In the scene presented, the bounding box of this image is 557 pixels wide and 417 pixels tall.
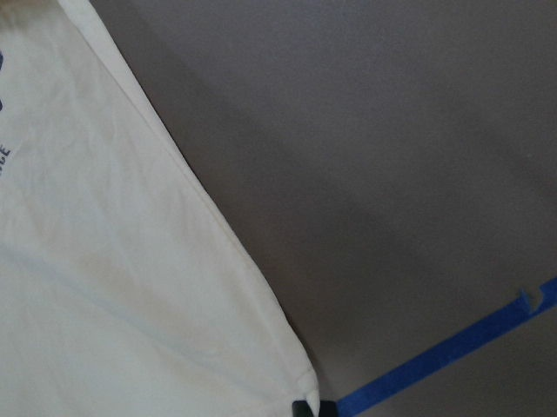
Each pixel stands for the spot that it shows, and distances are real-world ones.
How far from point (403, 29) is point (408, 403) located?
189 mm

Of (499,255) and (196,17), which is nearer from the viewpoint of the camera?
(499,255)

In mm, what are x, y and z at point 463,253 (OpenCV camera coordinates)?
(88, 22, 192)

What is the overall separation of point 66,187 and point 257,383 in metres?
0.175

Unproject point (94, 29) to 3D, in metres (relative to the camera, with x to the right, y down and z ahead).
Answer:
(-0.124, -0.119, 0.270)

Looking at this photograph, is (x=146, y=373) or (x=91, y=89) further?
(x=91, y=89)

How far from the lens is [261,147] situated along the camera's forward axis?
0.227 m

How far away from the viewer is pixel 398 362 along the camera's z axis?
0.196 metres

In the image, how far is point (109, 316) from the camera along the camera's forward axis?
244mm

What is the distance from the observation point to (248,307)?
214 mm

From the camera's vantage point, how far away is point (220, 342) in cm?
21.6

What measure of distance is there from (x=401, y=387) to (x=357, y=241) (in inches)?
2.88

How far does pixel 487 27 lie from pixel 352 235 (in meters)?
0.123

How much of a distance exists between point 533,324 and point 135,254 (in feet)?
0.696

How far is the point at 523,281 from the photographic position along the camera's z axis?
7.23 inches

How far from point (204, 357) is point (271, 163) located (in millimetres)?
113

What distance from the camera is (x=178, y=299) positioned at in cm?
23.1

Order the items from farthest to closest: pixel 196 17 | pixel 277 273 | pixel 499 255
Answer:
1. pixel 196 17
2. pixel 277 273
3. pixel 499 255

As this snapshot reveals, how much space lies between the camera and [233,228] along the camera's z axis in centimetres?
22.7

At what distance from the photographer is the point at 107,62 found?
0.866 ft

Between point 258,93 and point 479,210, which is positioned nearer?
point 479,210

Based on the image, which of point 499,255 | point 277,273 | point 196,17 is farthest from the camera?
point 196,17

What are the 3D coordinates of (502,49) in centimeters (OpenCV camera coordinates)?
(10.9, -7.7, 19.6)
